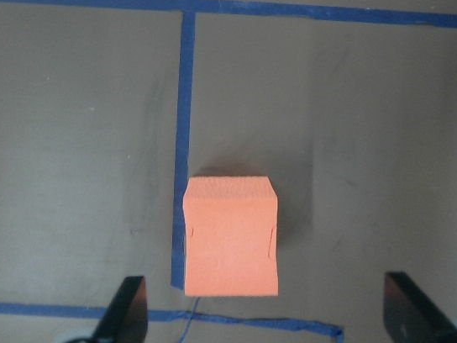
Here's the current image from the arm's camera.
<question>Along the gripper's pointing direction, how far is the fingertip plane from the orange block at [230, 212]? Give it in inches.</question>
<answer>3.3 in.</answer>
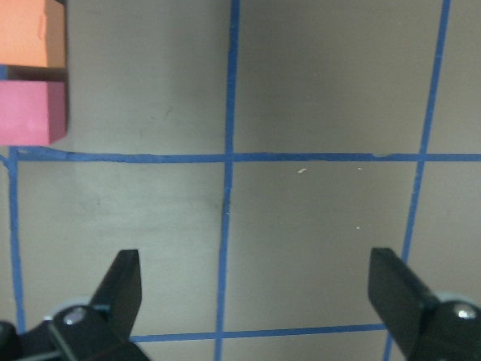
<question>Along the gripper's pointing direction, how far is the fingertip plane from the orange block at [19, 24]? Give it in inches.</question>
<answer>7.7 in.</answer>
